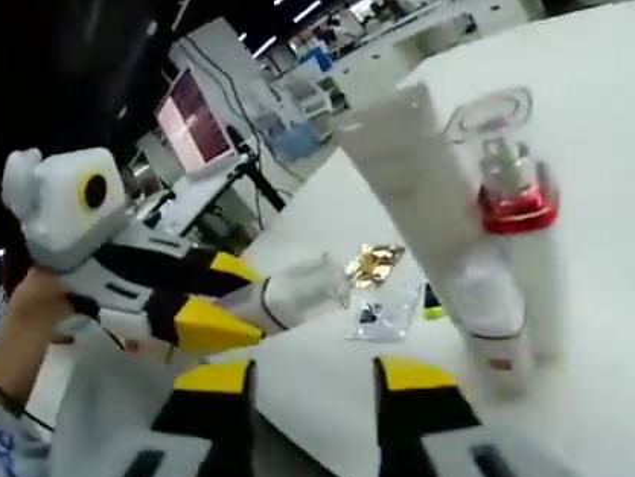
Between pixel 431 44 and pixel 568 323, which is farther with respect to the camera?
pixel 431 44

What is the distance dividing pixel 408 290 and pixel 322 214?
0.907ft

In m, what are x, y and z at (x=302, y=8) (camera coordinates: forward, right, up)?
(4.539, -0.267, 3.988)

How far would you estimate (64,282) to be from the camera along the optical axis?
0.155 metres

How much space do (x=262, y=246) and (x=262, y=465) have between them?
41.1 cm

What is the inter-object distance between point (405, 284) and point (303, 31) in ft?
18.732

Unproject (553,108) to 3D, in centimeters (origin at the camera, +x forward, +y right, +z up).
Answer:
(33.5, 33.6, 17.6)

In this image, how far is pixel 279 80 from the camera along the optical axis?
3.366 meters

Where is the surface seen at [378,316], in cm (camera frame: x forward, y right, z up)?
(29.4, 5.7, -7.4)

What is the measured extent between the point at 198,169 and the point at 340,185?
1.420ft

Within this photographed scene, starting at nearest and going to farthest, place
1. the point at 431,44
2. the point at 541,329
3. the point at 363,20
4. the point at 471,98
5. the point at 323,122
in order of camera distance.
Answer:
the point at 541,329 < the point at 471,98 < the point at 431,44 < the point at 323,122 < the point at 363,20

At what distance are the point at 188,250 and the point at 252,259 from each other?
0.367 meters

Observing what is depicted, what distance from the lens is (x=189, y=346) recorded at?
0.547 ft

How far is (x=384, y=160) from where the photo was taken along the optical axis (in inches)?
5.61

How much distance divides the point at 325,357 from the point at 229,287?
140 mm

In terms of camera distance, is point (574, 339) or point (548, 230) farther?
point (574, 339)

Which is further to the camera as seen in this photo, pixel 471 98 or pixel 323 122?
pixel 323 122

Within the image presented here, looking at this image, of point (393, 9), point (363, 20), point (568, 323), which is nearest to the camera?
point (568, 323)

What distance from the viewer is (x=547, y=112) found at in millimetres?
340

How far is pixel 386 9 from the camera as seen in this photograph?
415.9 centimetres

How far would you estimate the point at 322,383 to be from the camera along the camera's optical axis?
0.894ft

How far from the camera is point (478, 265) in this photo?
11.6 cm

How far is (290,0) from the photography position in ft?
14.621
